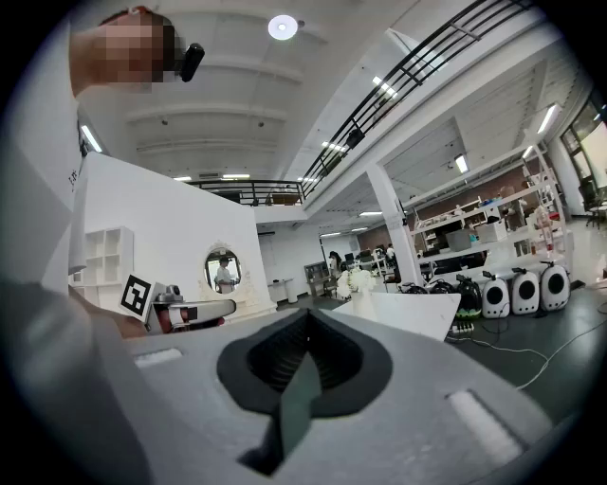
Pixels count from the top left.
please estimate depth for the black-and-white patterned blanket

no black-and-white patterned blanket in this image

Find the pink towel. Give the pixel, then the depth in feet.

not in frame

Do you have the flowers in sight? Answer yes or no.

yes

